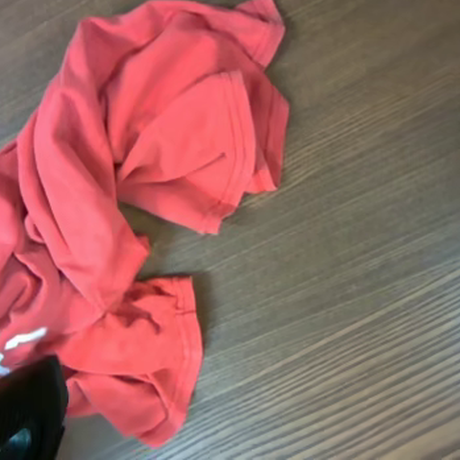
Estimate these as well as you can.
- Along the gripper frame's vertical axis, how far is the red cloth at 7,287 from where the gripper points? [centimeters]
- The up/down move of the end effector in its own frame that lines it up with the red cloth at 7,287 is 10.0 cm down.
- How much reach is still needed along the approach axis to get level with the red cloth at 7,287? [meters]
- 0.186 m or so.
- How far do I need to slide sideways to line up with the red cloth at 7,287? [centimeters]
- For the red cloth at 7,287: 19.8 cm to the left.
